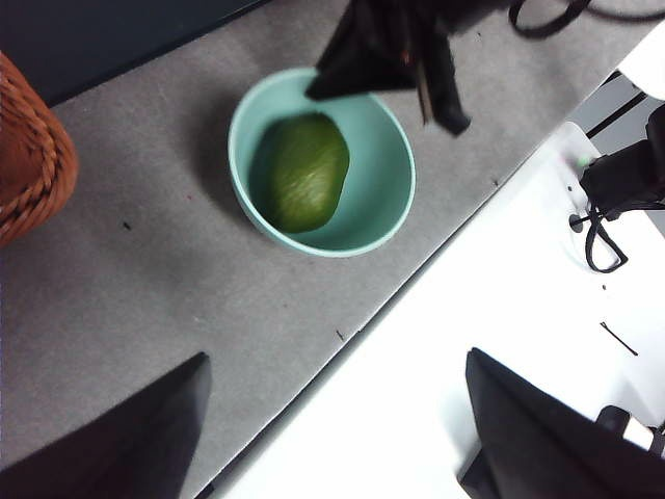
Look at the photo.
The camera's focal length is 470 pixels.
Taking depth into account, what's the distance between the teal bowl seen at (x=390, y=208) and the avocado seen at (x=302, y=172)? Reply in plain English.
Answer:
I get 2.7 inches.
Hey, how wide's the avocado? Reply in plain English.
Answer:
Approximately 2.1 inches.
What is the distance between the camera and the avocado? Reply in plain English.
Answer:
11.7 inches from the camera.
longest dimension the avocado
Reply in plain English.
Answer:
Probably 3.1 inches.
